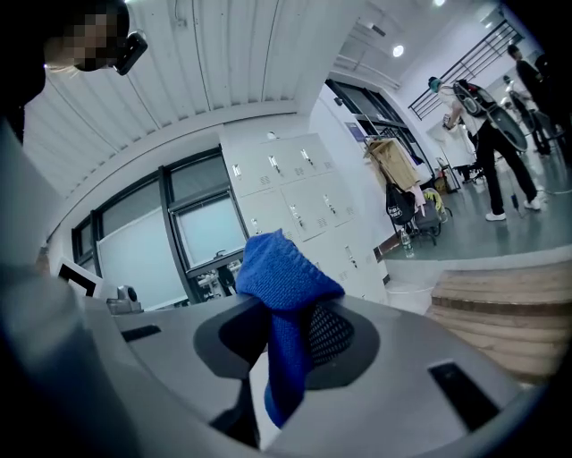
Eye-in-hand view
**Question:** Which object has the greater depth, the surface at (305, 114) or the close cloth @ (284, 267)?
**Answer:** the surface at (305, 114)

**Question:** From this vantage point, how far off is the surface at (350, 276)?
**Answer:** roughly 0.98 meters

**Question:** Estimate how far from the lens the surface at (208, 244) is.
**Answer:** roughly 1.50 meters

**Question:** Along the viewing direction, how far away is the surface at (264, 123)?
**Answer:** roughly 1.64 meters

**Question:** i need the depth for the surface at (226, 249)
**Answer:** roughly 1.53 meters

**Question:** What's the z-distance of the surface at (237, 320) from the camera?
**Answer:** roughly 0.06 meters

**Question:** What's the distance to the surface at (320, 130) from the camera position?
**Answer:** roughly 1.85 meters

